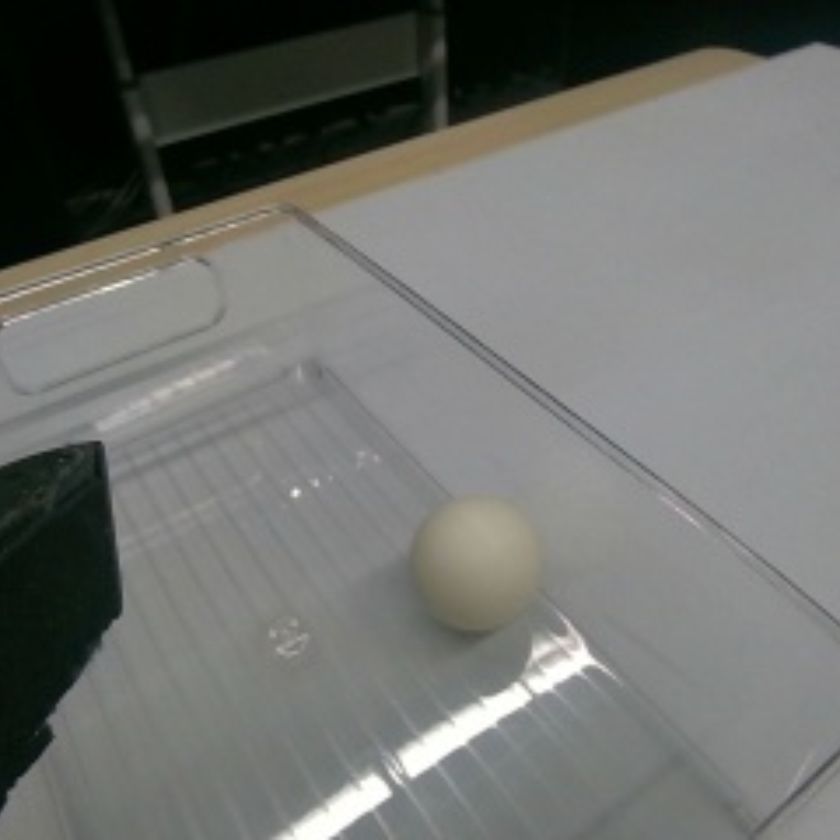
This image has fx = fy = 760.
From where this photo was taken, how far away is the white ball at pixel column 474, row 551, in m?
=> About 0.221 metres.
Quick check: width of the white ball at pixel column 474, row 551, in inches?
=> About 1.5 inches.
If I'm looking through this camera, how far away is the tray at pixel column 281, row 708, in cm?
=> About 22.7 centimetres.
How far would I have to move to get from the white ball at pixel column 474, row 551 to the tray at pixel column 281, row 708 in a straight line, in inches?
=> About 3.0 inches.
